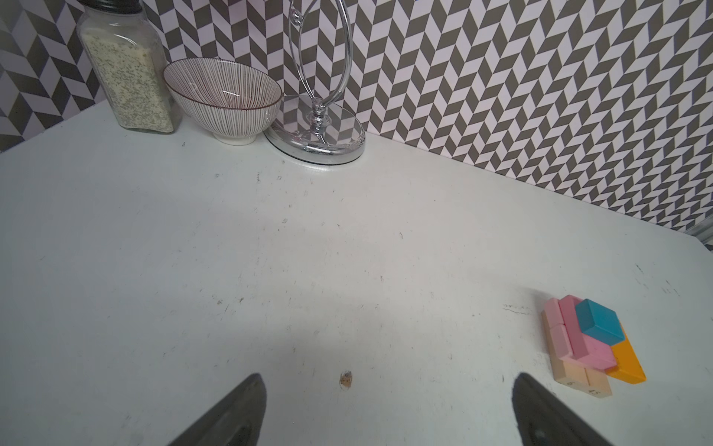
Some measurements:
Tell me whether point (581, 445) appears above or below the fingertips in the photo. below
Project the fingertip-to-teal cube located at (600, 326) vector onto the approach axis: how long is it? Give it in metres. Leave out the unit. 0.105
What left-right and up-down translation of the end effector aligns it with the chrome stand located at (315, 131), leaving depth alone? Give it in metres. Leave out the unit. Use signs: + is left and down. [0.089, -0.062]
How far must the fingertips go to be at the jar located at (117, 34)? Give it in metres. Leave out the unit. 0.350
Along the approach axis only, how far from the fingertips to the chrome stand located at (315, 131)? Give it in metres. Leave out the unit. 0.315
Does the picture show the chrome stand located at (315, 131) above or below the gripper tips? above
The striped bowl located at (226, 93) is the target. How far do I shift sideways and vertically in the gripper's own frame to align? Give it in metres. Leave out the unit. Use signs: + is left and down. [0.201, -0.104]
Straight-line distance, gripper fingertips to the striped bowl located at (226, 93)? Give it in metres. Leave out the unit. 0.388
